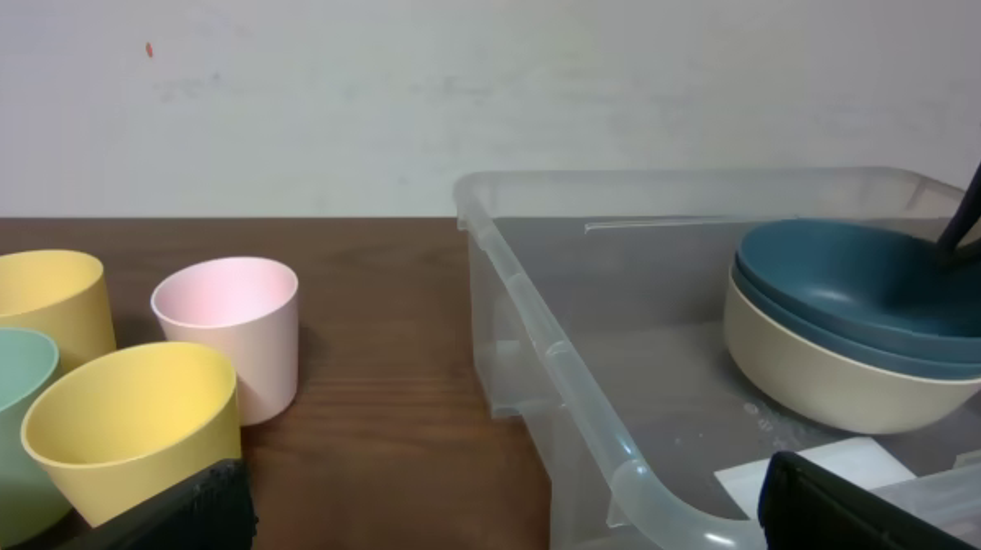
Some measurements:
For the pink cup seen at column 225, row 302 to be kept by the crop, which half of the frame should be trimmed off, left or right?
right
Suppose the picture is drawn on a screen starting at its top row. Which shows up first, the pink cup seen at column 225, row 302 or the yellow cup seen at column 130, row 424?
the pink cup
After a vertical cut through the gripper's center, which piece, left or right, should I keep to hold on to the pink cup seen at column 225, row 302?
left
Should a centred tool travel away from or towards the right side of the frame to grab the yellow cup seen at column 130, row 424?
away from
